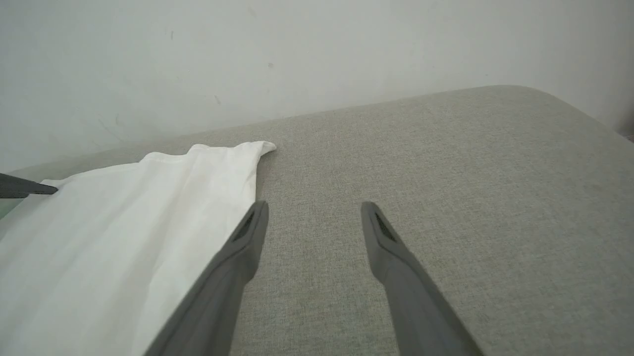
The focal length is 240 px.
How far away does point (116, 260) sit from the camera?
20.6cm

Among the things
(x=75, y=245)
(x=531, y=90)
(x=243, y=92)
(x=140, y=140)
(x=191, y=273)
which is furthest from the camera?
(x=140, y=140)

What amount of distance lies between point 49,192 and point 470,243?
485mm

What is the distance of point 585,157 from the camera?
0.236 m

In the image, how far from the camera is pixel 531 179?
0.219 meters

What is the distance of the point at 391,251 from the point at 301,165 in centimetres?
20.1

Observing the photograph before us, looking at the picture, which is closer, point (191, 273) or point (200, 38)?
point (191, 273)

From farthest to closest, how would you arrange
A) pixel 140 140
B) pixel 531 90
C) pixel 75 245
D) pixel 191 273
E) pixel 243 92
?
pixel 140 140 > pixel 243 92 > pixel 531 90 > pixel 75 245 > pixel 191 273

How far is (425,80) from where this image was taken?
1.648ft

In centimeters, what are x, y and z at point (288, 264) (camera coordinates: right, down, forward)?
(-2.0, 6.7, 18.5)

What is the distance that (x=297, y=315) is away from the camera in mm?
160

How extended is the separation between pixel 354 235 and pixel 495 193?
13.2cm

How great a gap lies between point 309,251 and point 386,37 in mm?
421

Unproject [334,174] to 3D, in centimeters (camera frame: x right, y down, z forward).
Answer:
(2.0, -0.2, 25.4)

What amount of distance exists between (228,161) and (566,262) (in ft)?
1.012

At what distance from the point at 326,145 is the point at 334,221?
4.64 inches

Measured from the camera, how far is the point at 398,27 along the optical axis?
0.430m

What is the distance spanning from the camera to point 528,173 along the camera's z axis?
226mm

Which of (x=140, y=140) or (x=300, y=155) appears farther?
(x=140, y=140)

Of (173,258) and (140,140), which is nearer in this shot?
(173,258)

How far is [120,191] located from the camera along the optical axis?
0.921 feet

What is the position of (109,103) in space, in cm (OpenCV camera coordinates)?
(-42.2, -15.0, 49.1)

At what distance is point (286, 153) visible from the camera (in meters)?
0.295
